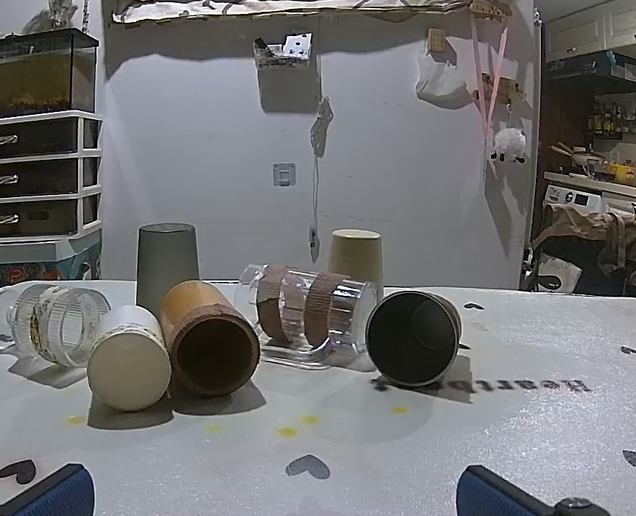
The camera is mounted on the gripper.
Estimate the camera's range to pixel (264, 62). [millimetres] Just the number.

1263

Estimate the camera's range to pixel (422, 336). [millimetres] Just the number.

462

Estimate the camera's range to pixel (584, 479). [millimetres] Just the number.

323

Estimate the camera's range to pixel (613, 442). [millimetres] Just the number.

370

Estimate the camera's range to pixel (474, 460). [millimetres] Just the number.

349

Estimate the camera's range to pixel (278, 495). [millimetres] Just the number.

302

